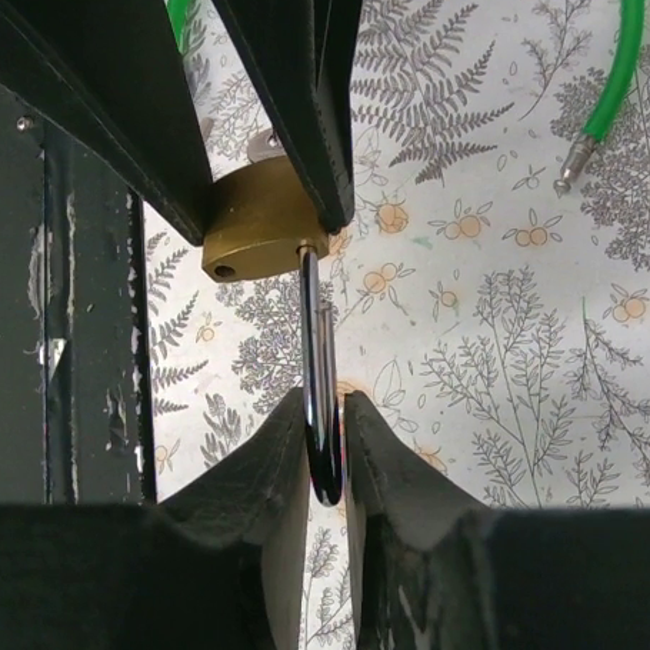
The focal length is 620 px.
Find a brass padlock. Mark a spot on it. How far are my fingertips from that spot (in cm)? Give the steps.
Where the fingertips would meet: pixel (326, 404), depth ≈ 14.9 cm
Brass padlock: pixel (267, 225), depth ≈ 14.0 cm
Forward = object depth - fingertip depth = 14.0 - 14.9 = -0.9 cm
Right of the fingertips ≈ -1.3 cm
Down from the fingertips ≈ -4.2 cm
Straight-line distance = √(forward² + right² + down²) = √((-0.9)² + (-1.3)² + (-4.2)²) = 4.5 cm
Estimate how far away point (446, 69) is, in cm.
36.6
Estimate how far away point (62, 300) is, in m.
0.388
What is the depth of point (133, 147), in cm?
12.2
